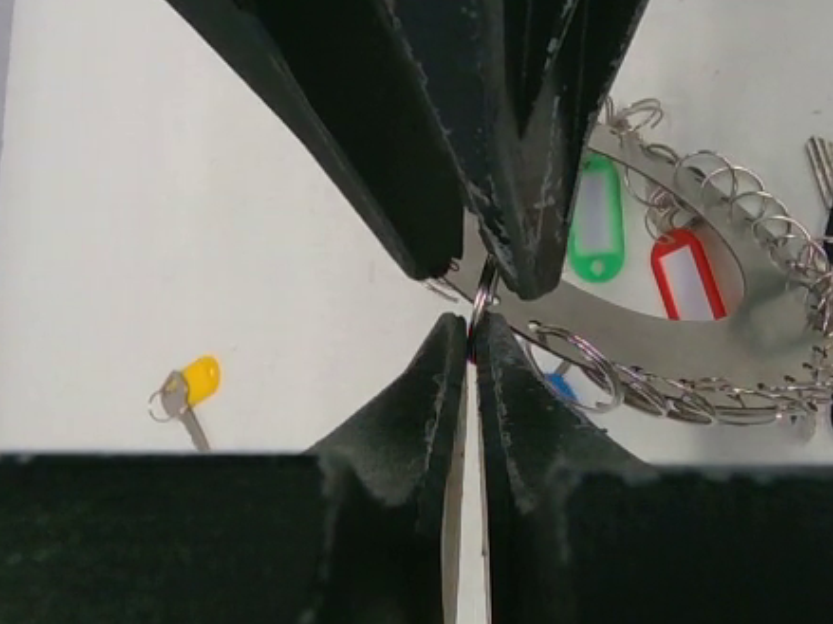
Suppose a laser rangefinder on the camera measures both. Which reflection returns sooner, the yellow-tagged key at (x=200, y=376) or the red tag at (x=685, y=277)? the red tag
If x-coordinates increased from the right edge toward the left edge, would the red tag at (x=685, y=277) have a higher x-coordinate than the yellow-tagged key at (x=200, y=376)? no
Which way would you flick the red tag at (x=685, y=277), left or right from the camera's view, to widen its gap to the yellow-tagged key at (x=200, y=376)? right
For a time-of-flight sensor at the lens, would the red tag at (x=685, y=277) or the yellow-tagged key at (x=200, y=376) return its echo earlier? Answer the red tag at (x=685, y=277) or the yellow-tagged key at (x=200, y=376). the red tag
